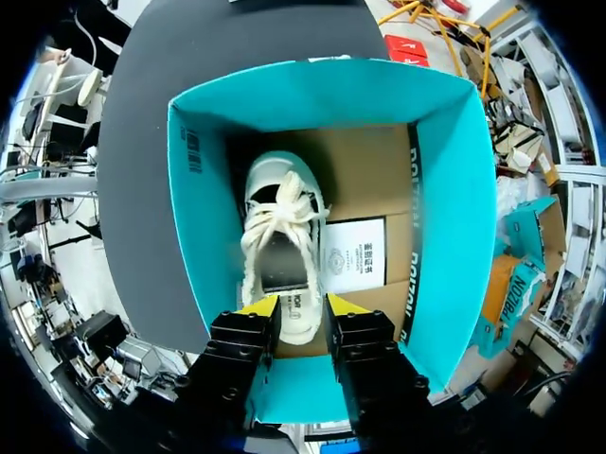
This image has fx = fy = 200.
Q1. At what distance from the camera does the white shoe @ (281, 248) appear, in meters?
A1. about 0.224 m

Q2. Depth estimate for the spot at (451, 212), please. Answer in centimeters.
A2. about 19.2 cm

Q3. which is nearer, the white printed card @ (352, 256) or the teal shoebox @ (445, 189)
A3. the teal shoebox

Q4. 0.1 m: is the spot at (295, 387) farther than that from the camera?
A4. yes

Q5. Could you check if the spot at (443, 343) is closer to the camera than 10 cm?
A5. no

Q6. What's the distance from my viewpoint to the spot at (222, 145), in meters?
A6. about 0.220 m

